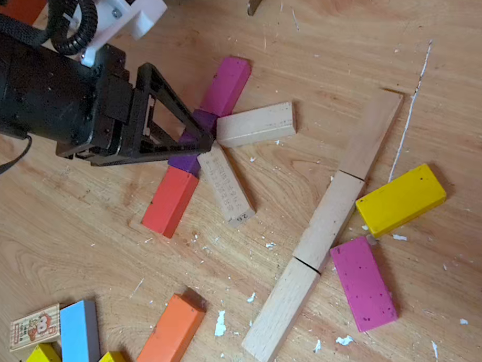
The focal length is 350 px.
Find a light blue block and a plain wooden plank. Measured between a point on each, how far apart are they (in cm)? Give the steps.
Light blue block: pixel (80, 337), depth ≈ 32.1 cm
Plain wooden plank: pixel (230, 183), depth ≈ 32.2 cm
Difference across the image ≈ 18.9 cm
Depth difference = 32.2 - 32.1 = 0.1 cm
Distance = √(difference across the image² + depth difference²) = √(18.9² + 0.1²) = 18.9 cm
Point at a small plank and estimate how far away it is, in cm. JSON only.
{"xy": [37, 326], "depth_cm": 34.2}
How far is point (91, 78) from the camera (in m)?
0.242
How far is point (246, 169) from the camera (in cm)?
33.4
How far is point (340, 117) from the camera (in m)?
0.319
